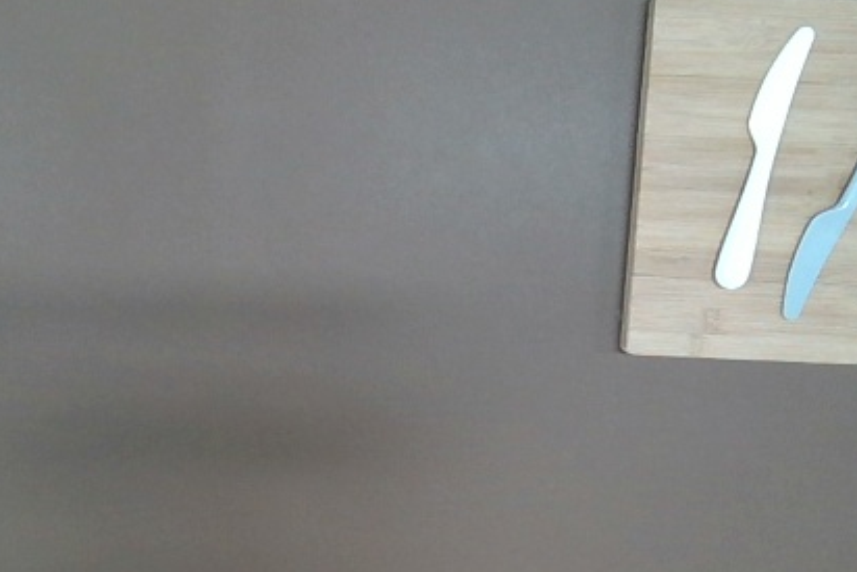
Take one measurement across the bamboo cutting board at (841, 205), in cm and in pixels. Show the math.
Actual size ≈ 23.9 cm
Edges: (836, 363), (849, 1)
Size in pixels = √((849 - 836)² + (363 - 1)²) = 362 px
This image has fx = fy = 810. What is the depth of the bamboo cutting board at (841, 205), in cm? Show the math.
Depth = focal length × actual size / size in pixels = 810 × 23.9 / 362 = 53.5 cm
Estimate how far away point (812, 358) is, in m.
0.555
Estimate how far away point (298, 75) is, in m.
0.542
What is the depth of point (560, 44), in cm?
53.5
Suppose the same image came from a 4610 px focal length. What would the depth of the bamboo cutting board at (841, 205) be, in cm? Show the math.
Depth = focal length × actual size / size in pixels = 4610 × 23.9 / 362 = 304.4 cm
